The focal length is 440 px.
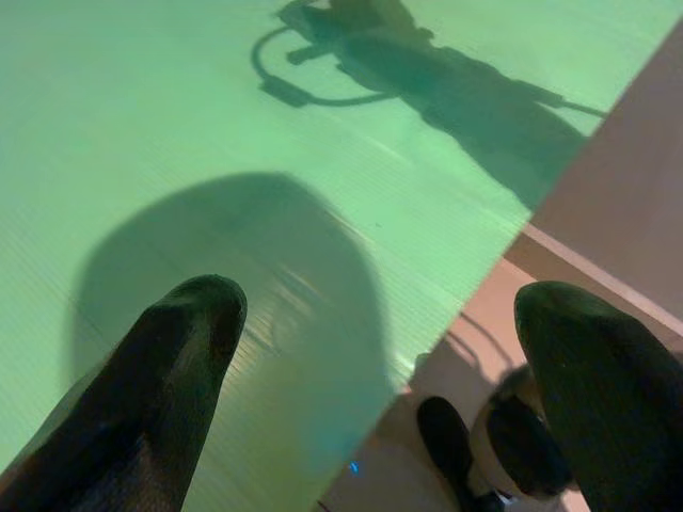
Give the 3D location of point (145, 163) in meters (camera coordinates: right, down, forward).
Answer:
(-0.125, -0.058, 0.268)

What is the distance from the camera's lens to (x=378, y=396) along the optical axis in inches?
7.99

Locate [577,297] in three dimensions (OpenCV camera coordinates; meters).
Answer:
(0.047, 0.008, 0.089)

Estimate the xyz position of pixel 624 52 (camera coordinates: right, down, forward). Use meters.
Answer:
(0.208, -0.154, 0.322)

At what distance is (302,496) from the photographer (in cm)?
18.3

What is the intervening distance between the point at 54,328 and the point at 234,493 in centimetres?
12.5

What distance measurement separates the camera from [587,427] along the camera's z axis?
7.6 cm

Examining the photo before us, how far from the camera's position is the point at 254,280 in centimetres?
23.0

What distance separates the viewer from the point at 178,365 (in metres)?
0.07

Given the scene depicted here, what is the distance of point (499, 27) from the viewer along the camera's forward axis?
33.3 cm

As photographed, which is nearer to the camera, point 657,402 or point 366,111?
point 657,402

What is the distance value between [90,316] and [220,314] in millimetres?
173

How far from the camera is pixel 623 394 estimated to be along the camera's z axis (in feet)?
0.22

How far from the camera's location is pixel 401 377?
207 millimetres

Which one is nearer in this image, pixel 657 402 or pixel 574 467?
pixel 657 402

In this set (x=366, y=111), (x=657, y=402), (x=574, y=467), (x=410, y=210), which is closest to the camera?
(x=657, y=402)

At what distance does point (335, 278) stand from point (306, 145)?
0.09 meters

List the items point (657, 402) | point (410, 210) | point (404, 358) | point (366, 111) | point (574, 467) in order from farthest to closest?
point (366, 111)
point (410, 210)
point (404, 358)
point (574, 467)
point (657, 402)

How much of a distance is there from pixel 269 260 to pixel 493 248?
4.77 inches

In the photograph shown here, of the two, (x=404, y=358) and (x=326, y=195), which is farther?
(x=326, y=195)

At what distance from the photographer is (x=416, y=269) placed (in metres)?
0.23

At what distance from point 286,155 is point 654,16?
320 mm

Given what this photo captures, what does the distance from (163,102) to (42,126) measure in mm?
79
